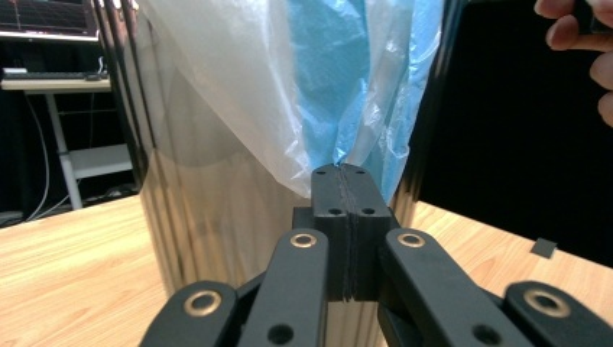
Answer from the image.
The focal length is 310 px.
From where the picture was taken, the spot at pixel 20,81 is about 115cm away.
A string stretched from the spot at pixel 589,266 to the spot at pixel 308,265 would measure 48cm.
The range from the camera to the spot at pixel 558,84 is 80cm.
The camera sees the spot at pixel 308,265 at a depth of 6cm.
Seen from the camera, of the spot at pixel 589,266 and the spot at pixel 237,266 the further one is the spot at pixel 589,266.
The segment joining the spot at pixel 558,84 and the spot at pixel 237,266 has a length of 97cm.
The depth of the spot at pixel 570,168 is 80cm.
